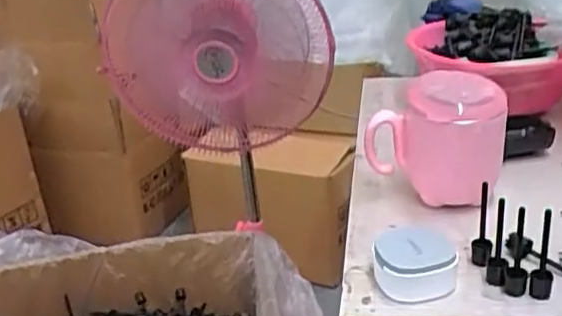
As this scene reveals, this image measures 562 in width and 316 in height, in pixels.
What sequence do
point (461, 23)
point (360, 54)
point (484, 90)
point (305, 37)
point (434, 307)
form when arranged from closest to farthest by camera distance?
point (434, 307), point (484, 90), point (461, 23), point (305, 37), point (360, 54)

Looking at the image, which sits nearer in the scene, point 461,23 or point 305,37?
point 461,23

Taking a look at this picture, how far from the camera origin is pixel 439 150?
1.770 ft

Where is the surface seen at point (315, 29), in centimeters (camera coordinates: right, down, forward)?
(5.1, -19.0, 101.5)

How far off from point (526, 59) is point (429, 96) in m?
0.199

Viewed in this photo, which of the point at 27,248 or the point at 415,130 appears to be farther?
the point at 27,248

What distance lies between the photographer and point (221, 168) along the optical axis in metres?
1.734

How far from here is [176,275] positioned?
109.4cm

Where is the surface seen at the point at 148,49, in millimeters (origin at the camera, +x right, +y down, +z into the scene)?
(-217, -178, 1149)

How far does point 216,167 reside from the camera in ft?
5.738

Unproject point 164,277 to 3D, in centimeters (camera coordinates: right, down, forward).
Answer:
(-18.1, 18.7, 108.1)

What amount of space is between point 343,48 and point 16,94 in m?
0.811

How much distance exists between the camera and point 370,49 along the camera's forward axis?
1.666m

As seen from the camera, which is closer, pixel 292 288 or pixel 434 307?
pixel 434 307

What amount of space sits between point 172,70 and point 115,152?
2.739ft

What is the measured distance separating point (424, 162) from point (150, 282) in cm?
64.5

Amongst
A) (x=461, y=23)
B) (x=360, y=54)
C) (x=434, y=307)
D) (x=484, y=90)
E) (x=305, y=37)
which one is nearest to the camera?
(x=434, y=307)

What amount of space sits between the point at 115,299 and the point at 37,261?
5.13 inches

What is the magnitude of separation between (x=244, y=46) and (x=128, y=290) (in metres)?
0.423

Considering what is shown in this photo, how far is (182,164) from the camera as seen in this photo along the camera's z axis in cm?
183.8

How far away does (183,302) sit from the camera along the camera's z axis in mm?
1094

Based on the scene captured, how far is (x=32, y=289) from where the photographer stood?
1.079m

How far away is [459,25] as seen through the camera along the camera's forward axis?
0.749 meters
